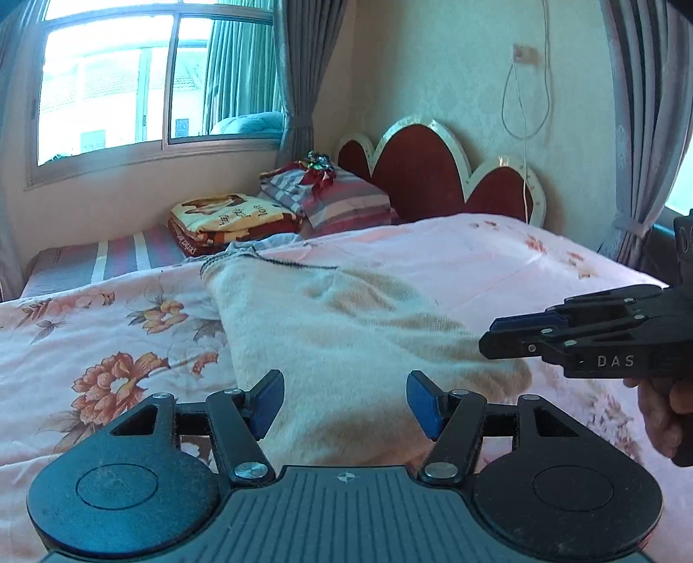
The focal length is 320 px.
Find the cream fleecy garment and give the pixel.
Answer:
(346,342)

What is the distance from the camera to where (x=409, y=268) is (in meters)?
0.517

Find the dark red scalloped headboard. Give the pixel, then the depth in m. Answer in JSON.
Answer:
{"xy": [429, 173], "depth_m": 1.600}

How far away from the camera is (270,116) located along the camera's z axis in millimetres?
2108

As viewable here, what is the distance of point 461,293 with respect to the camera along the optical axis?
45.5 centimetres

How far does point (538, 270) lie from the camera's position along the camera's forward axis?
0.586 meters

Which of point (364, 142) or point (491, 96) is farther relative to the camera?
point (364, 142)

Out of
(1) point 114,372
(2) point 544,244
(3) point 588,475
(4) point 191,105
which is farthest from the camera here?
(4) point 191,105

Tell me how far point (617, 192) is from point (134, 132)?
7.930ft

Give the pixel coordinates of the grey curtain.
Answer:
(649,130)

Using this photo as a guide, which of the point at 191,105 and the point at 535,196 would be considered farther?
the point at 191,105

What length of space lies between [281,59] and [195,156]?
807 millimetres

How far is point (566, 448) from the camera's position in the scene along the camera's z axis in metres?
0.062

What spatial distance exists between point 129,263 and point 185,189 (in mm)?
710

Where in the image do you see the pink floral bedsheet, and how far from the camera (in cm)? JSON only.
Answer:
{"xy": [99, 359], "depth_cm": 24.8}

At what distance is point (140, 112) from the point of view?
1377 mm

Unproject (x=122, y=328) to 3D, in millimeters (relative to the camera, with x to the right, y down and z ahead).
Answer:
(-252, 32, 297)

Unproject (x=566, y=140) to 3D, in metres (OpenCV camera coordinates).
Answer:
(0.928, -0.682, 1.022)

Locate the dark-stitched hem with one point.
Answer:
(294,263)

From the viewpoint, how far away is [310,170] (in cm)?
150.5

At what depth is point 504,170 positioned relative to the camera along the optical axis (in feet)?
4.115

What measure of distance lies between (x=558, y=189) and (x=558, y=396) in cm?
125.0
